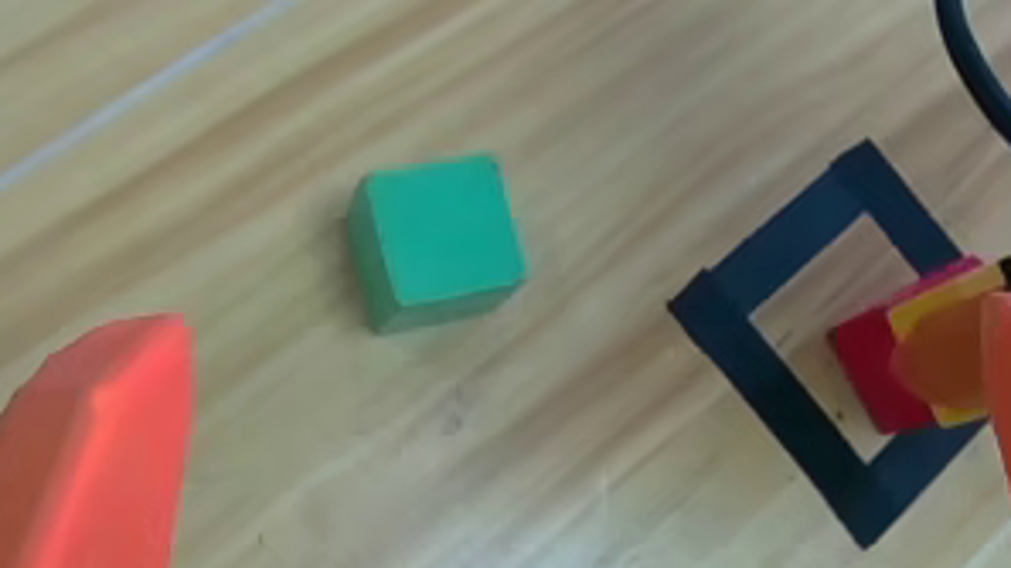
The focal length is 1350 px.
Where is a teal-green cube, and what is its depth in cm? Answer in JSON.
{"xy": [437, 253], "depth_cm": 38.2}
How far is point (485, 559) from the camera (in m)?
0.404
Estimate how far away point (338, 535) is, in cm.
39.5
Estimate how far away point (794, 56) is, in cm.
47.5
